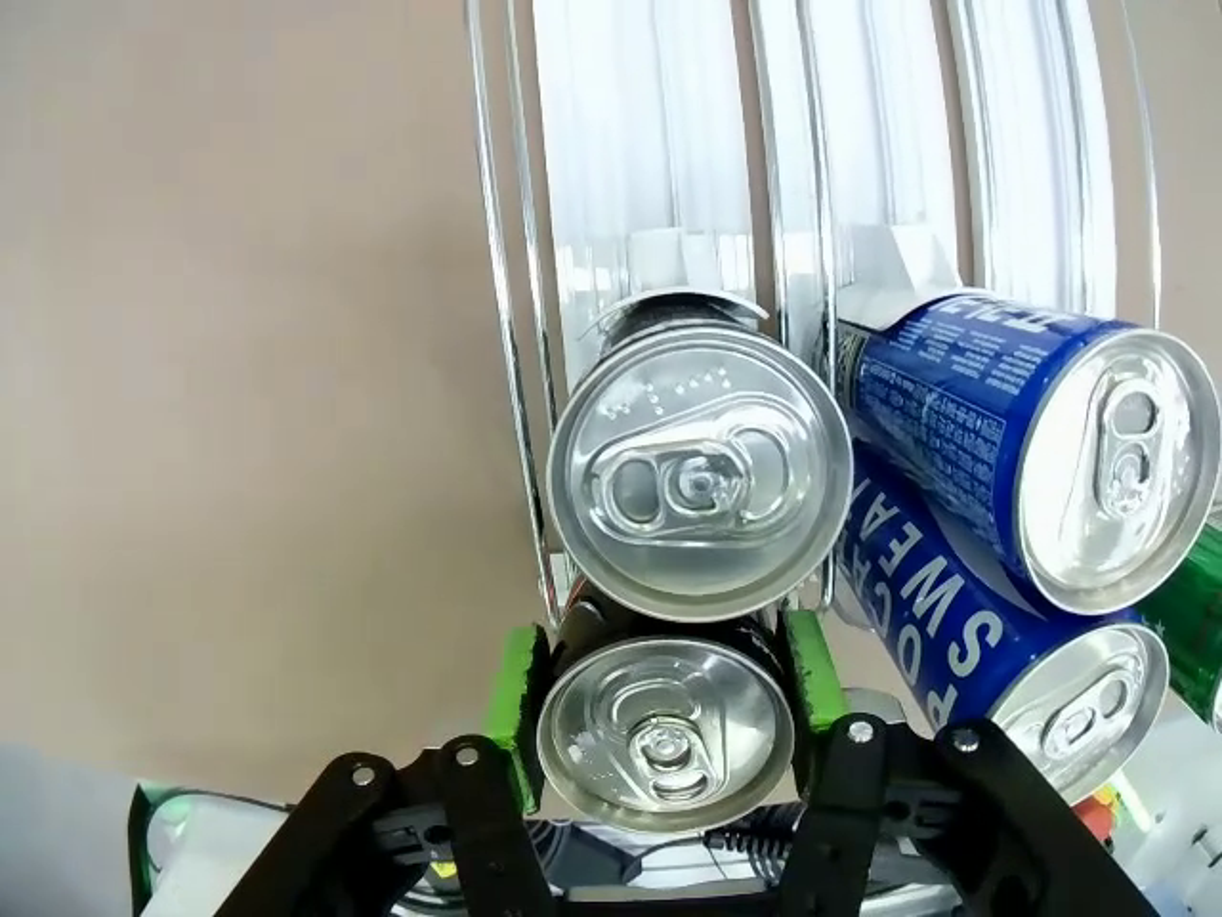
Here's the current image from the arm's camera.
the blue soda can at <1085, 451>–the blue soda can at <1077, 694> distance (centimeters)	5.1
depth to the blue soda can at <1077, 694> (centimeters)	10.8
